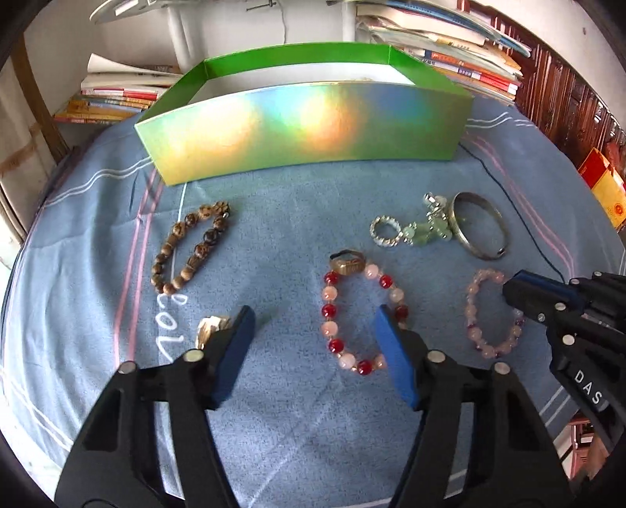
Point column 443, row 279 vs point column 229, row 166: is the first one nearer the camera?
yes

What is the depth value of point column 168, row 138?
14.9 centimeters

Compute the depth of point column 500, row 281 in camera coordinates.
12.8 centimeters

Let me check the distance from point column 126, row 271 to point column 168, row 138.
10.8 centimeters

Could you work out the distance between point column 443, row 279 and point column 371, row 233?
5.5 centimeters

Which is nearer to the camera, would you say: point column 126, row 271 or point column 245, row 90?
point column 126, row 271

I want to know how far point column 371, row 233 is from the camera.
15.2 centimeters

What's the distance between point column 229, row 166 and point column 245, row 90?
19.1 centimeters

